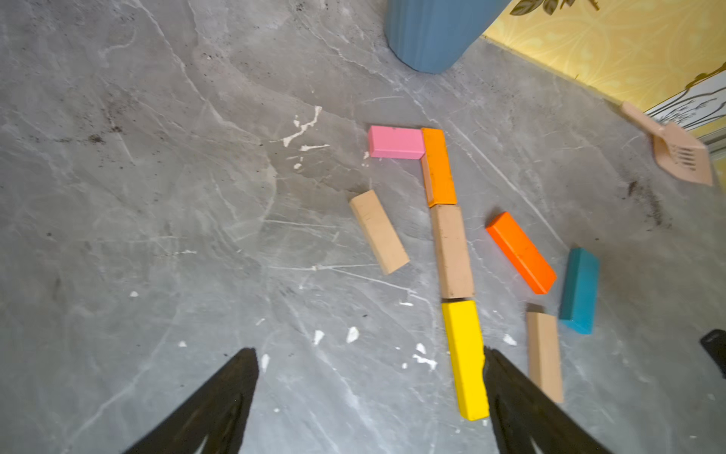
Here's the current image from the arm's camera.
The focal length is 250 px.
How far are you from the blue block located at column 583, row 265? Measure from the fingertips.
The blue block located at column 583, row 265 is located 33.0 centimetres from the end effector's fingertips.
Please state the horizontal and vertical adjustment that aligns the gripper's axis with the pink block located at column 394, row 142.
The lateral and vertical move bringing the gripper in line with the pink block located at column 394, row 142 is 3.2 centimetres to the right and 3.4 centimetres up.
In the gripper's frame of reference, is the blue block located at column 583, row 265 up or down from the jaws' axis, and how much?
For the arm to point straight at the blue block located at column 583, row 265, its up/down shift in the gripper frame is 9.4 centimetres down.
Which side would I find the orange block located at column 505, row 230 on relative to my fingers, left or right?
In this image, the orange block located at column 505, row 230 sits on the gripper's right.
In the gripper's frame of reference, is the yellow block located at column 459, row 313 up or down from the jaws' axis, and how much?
For the arm to point straight at the yellow block located at column 459, row 313, its up/down shift in the end effector's frame is 9.3 centimetres down.
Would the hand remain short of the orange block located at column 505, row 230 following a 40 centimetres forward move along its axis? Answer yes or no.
No.
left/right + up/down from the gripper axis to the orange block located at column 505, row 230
Aligning the claw with the orange block located at column 505, row 230 in the gripper frame takes 15.6 centimetres to the right and 5.0 centimetres down.
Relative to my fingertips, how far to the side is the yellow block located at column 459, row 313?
The left/right displacement of the yellow block located at column 459, row 313 relative to the tool tip is 8.9 centimetres to the right.
